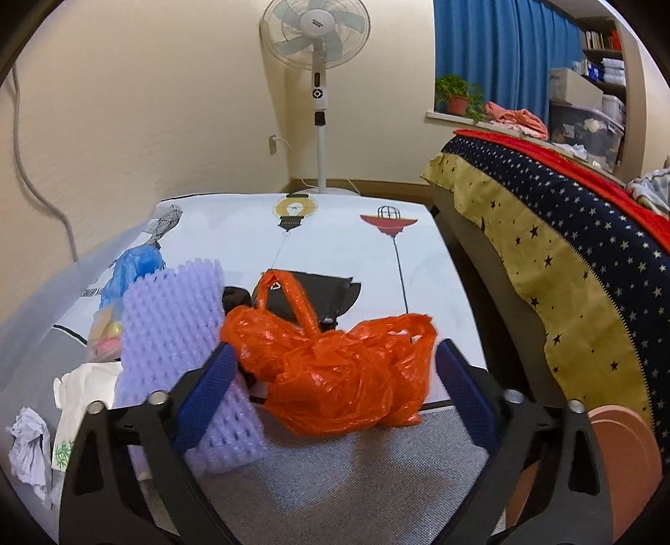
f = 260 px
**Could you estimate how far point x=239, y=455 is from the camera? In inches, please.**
~3.7 inches

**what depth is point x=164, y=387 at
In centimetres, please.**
~10.3 centimetres

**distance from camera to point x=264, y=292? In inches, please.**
~6.4 inches

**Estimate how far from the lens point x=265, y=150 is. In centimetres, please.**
~95.4 centimetres

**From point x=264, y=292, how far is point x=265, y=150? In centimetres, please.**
~98.1 centimetres

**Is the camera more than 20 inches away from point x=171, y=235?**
no

